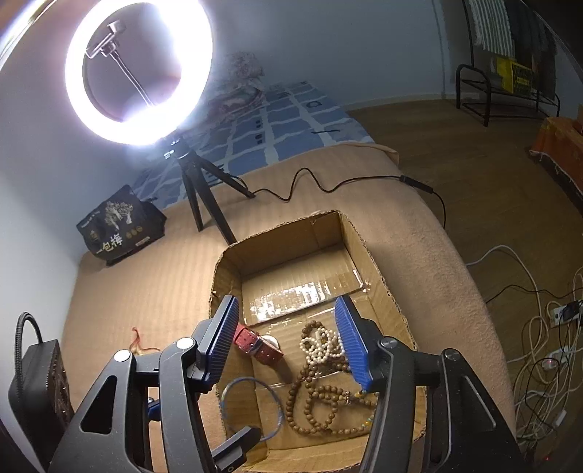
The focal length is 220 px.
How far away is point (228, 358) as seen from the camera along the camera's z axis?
0.210 meters

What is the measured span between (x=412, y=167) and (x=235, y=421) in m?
1.053

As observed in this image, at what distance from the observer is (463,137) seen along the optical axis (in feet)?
2.865

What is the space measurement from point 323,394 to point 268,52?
159.9cm

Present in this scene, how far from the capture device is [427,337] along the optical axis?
19.6cm

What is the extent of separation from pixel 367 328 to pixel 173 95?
1.033 ft

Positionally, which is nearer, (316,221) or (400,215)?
(316,221)

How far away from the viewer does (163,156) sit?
0.964 metres

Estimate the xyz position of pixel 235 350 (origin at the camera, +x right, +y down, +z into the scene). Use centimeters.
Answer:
(-5.7, 12.3, 22.7)

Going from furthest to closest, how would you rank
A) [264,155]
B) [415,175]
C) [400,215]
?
[415,175], [264,155], [400,215]

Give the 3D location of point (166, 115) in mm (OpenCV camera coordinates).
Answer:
(-163, -171, 236)

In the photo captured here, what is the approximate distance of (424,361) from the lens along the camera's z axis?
65 mm

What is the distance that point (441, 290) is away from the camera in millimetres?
223

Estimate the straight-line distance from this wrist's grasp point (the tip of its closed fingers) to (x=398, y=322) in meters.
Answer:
0.113

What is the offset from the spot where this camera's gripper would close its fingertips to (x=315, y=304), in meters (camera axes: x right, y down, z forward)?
(0.033, 0.038, 0.130)

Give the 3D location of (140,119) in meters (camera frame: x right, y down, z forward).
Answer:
(-0.208, -0.176, 0.235)

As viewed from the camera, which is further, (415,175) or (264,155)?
(415,175)

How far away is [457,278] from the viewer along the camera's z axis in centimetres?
22.5

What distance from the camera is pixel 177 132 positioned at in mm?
277

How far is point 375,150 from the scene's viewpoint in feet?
1.428

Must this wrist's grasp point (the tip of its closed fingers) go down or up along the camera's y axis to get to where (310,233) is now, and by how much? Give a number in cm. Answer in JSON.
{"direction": "up", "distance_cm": 4.8}

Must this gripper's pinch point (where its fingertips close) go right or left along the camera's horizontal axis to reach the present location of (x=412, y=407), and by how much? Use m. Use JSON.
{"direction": "right", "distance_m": 0.035}

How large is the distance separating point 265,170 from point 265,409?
1.521 feet

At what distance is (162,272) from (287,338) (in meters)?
0.295

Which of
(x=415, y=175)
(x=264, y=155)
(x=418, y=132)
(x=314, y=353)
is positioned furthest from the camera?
(x=418, y=132)

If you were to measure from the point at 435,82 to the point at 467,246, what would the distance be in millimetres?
1533

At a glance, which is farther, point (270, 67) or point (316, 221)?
point (270, 67)
